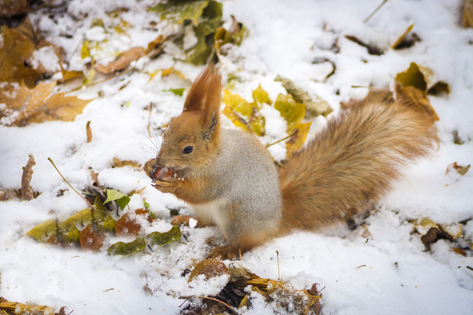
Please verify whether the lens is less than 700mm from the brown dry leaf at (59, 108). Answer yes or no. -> Yes.
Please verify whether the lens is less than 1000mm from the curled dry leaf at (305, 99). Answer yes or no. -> Yes.
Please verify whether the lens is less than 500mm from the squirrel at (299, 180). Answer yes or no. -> Yes.
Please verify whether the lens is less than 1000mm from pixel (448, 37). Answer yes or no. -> Yes.
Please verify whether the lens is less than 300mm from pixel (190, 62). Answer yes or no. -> No.
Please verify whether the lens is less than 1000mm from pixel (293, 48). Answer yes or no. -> Yes.
